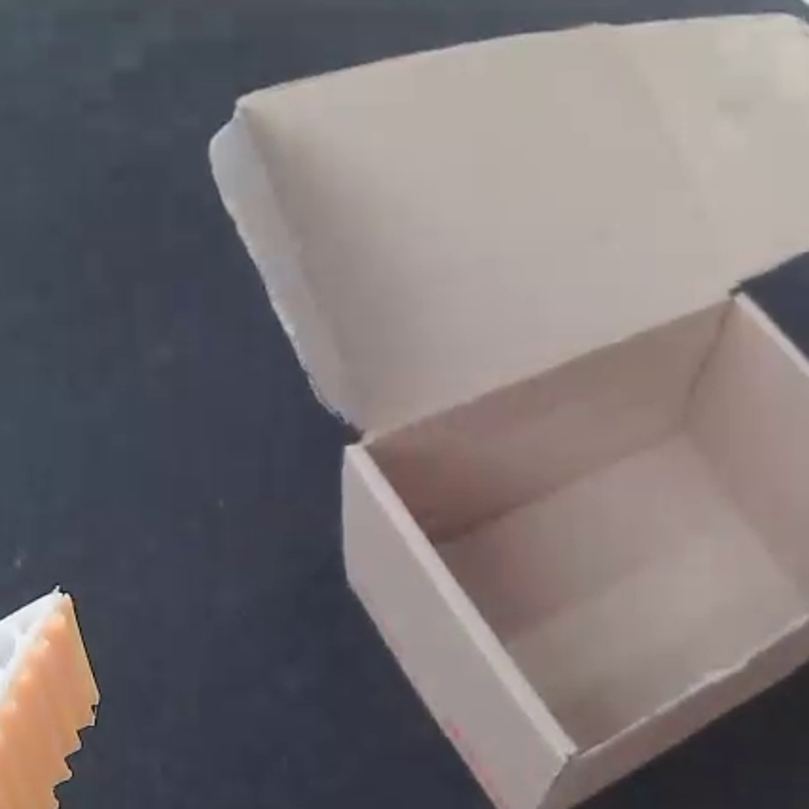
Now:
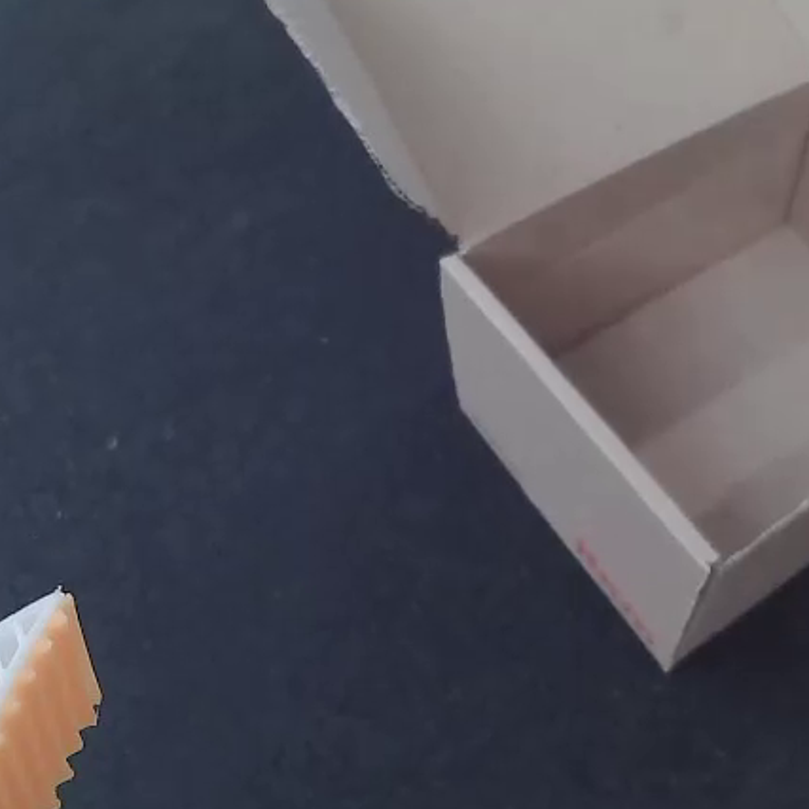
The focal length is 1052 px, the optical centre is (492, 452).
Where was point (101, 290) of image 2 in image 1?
[22, 411]
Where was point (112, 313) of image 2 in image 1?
[31, 436]
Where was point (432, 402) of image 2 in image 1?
[321, 571]
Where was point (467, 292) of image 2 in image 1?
[365, 480]
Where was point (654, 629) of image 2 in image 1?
[511, 802]
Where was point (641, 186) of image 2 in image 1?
[543, 394]
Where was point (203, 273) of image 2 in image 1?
[120, 412]
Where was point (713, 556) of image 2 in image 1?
[571, 748]
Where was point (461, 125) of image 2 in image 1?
[384, 320]
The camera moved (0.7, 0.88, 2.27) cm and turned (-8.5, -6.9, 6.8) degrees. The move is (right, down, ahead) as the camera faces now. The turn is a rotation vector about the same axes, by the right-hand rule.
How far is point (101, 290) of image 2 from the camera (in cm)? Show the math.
Match in image 1: (22, 411)
Lens distortion: too large to triangulate
Estimated depth ≈ 42.4 cm
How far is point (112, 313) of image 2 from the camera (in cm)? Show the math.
Match in image 1: (31, 436)
Lens distortion: too large to triangulate
Estimated depth ≈ 41.8 cm
